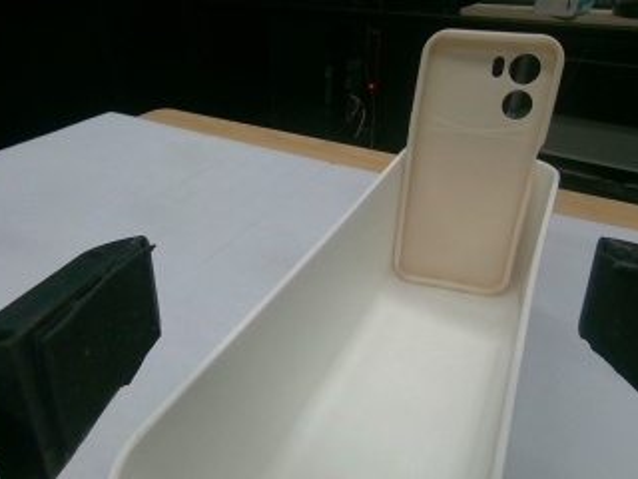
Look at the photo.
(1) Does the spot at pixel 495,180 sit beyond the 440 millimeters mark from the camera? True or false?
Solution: false
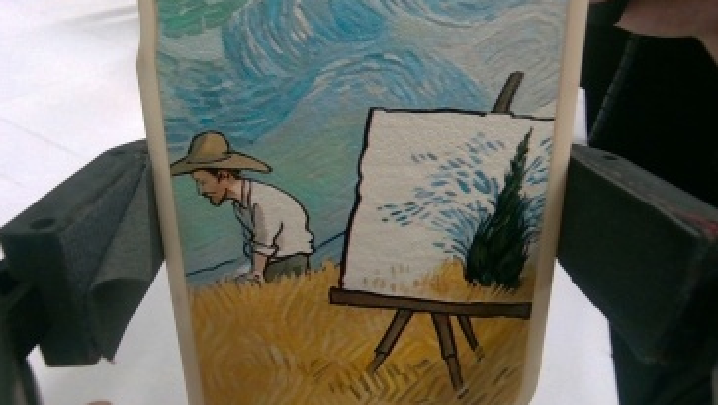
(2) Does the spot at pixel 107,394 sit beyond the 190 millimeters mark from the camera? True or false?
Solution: false
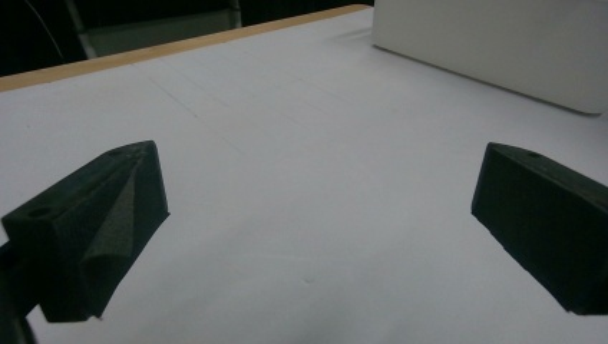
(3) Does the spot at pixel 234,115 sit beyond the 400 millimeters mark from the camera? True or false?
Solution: false
